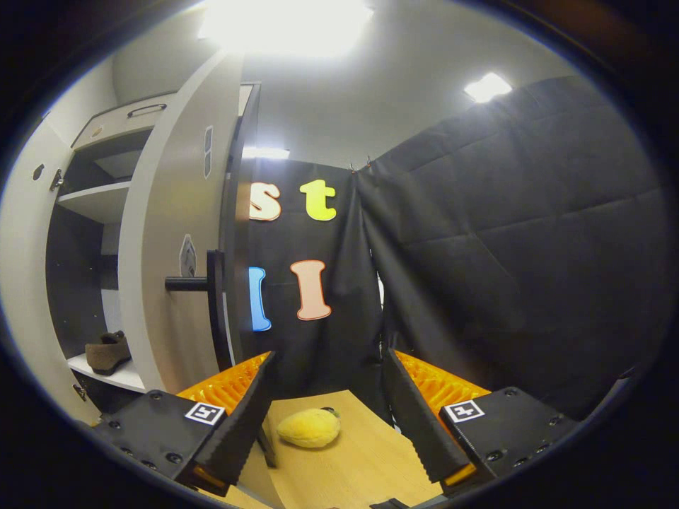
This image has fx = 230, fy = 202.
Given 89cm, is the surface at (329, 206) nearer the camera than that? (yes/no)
no
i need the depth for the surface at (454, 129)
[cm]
In camera coordinates, the surface at (454, 129) has a depth of 77.0cm.
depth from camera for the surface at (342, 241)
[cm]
The z-distance from the camera to the surface at (342, 241) is 139.1cm.
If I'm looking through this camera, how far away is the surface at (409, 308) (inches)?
The depth of the surface at (409, 308) is 38.6in.
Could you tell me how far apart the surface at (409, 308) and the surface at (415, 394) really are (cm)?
The 3D distance between the surface at (409, 308) and the surface at (415, 394) comes to 96.4cm.
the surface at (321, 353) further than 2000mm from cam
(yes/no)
no
